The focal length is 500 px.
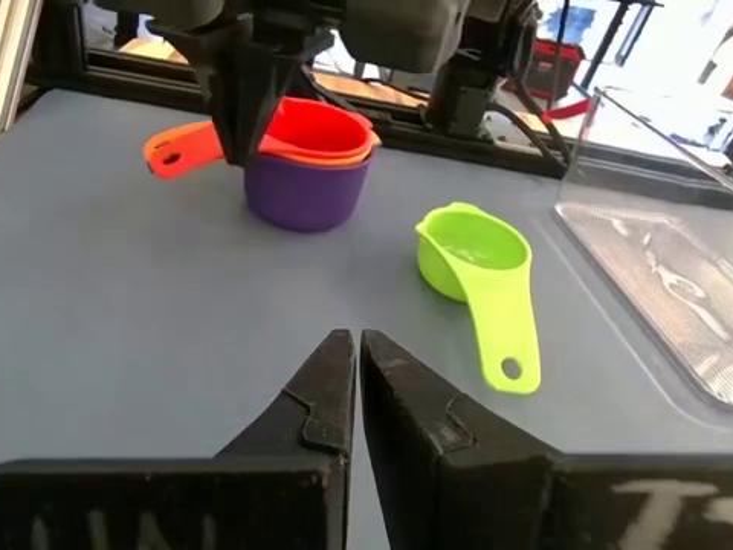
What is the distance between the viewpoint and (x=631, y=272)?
0.370m

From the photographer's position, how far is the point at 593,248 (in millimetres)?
383

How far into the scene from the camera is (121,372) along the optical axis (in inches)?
8.42

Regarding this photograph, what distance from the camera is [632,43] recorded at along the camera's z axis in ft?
13.162

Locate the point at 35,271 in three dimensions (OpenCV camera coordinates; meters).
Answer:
(-0.174, -0.002, 0.245)

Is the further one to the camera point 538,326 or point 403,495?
point 538,326

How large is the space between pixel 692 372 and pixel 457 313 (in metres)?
0.136

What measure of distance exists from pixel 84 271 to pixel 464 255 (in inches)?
8.99

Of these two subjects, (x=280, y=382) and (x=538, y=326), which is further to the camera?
(x=538, y=326)

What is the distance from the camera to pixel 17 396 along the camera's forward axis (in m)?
0.193

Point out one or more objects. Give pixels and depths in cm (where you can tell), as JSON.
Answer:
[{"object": "green cup", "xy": [475, 260]}, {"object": "red cup", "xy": [326, 122], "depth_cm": 32.9}, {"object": "basket", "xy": [689, 291], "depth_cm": 36.5}, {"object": "purple measuring cup", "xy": [304, 190], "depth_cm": 29.4}]

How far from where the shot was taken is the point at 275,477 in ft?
0.113

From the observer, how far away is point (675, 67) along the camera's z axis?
4.011 m

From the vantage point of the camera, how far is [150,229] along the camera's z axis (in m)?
0.292

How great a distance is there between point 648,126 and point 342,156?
19.8cm

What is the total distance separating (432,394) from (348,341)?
0.088 ft

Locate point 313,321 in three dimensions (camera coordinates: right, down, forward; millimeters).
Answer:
(-29, 25, 266)
